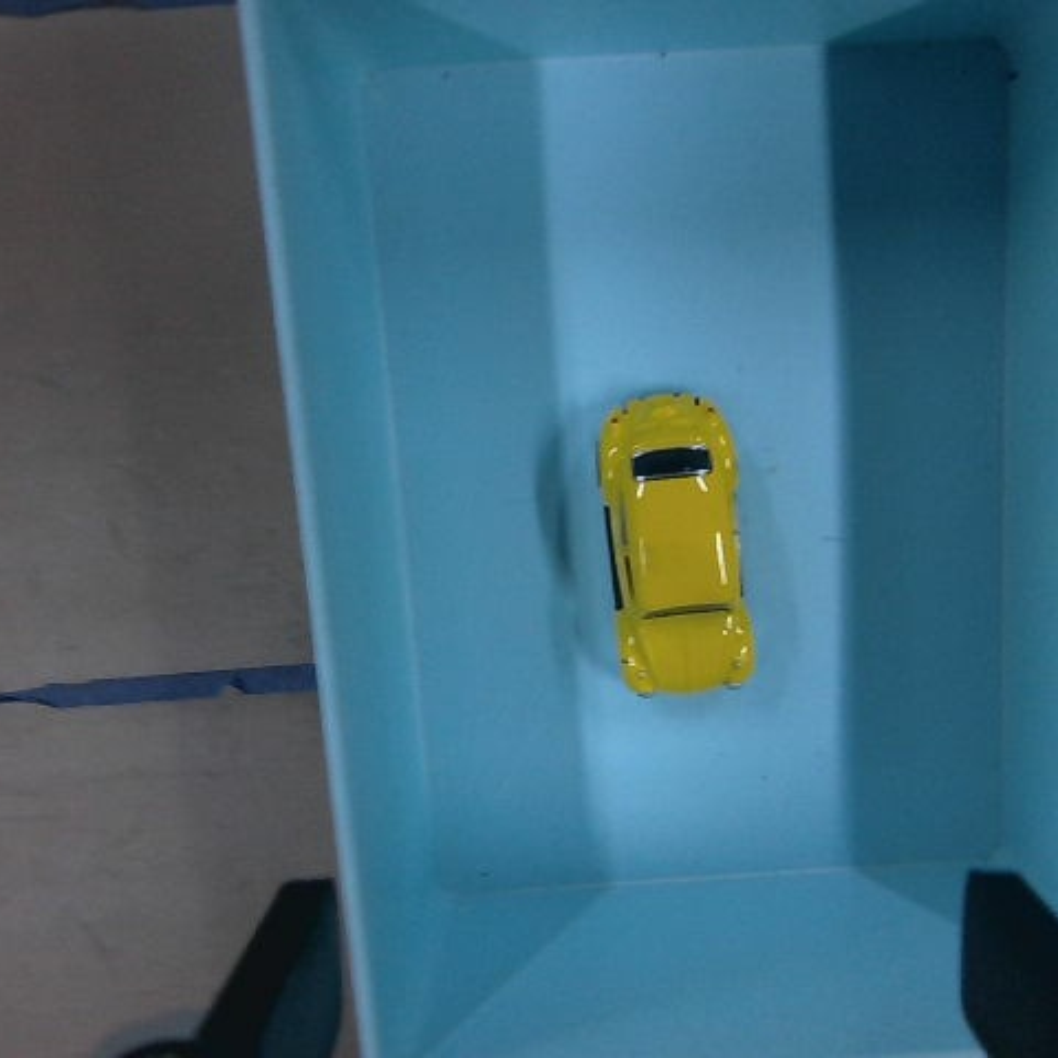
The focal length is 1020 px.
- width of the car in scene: 44 millimetres.
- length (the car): 103 millimetres.
